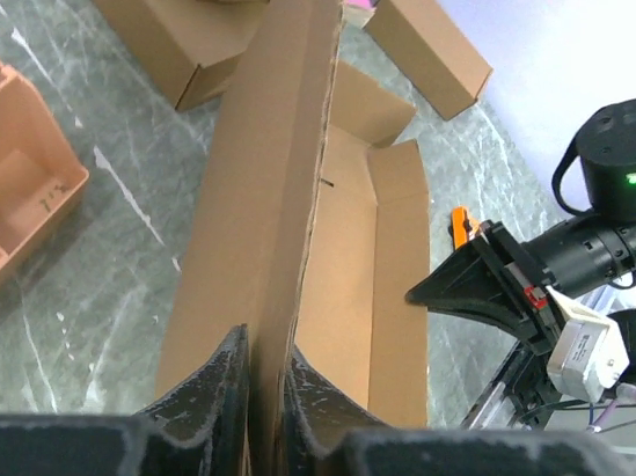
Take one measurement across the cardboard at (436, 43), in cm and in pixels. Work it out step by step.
Real size ≈ 9.5 cm
Edges: (404, 72), (455, 27)
Size in the image = sqrt((455 - 404)^2 + (72 - 27)^2) = 68 px
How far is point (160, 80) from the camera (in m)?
0.410
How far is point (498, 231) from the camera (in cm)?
37.0
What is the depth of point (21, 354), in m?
0.313
